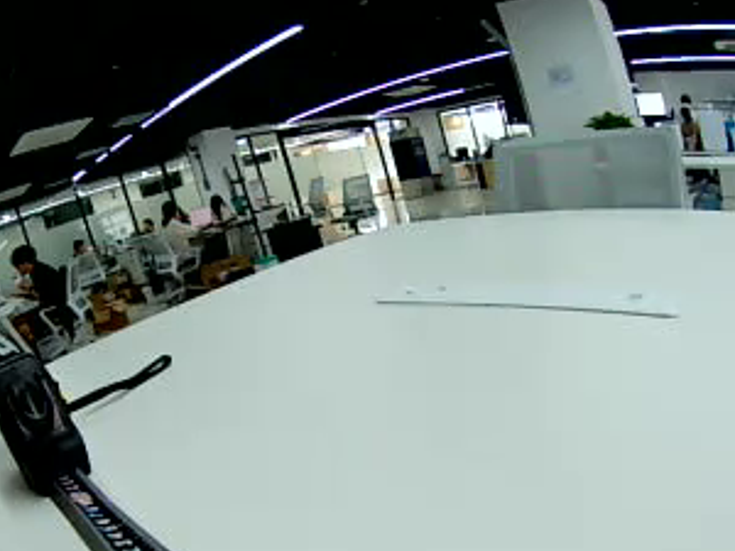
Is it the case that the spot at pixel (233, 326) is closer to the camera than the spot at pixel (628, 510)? No.
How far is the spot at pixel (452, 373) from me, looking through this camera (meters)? 0.32 m.
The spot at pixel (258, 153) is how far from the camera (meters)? 5.61 m.
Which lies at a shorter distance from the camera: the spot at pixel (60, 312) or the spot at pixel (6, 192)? The spot at pixel (60, 312).
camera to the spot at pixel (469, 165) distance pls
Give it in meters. 5.79 m.
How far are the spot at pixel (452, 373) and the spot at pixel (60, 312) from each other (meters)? 4.49 m.
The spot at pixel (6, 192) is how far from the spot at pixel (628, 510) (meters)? 5.94 m.
